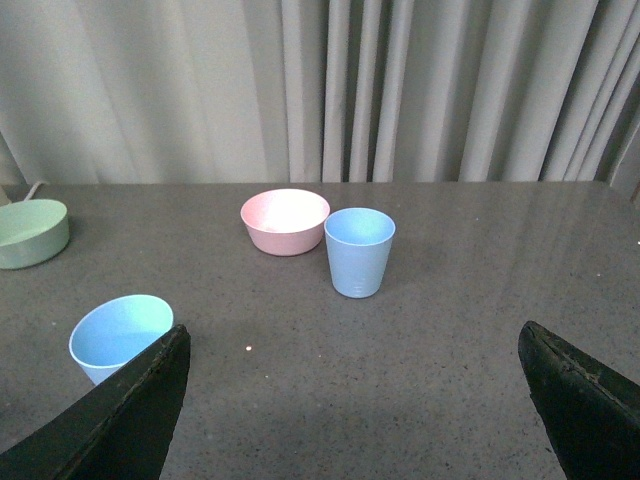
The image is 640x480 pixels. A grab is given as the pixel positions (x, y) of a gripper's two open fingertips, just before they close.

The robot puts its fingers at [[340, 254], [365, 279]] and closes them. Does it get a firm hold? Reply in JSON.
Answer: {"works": false, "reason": "slips"}

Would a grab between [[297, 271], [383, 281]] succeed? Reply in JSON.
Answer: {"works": false, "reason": "slips"}

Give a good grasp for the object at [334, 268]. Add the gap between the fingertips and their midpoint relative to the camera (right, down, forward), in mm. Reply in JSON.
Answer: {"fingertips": [[316, 260], [399, 263]], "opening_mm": 90, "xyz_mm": [41, 19, 433]}

